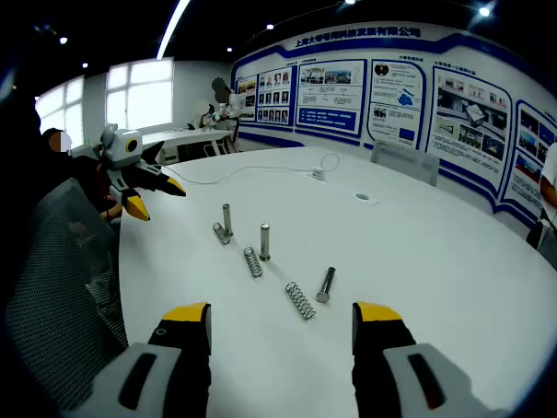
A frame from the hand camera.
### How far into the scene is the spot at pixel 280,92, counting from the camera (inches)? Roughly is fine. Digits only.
115

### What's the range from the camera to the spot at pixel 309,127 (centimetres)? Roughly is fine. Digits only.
271

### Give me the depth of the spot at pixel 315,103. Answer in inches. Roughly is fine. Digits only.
97

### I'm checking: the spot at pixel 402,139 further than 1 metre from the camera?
Yes

